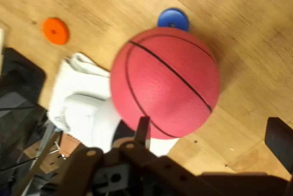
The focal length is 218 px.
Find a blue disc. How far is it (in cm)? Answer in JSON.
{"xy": [173, 18], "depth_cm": 24.5}
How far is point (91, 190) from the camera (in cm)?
8.8
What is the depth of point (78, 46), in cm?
30.7
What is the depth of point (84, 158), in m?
0.103
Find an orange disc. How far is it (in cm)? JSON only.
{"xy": [55, 31], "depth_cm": 29.5}
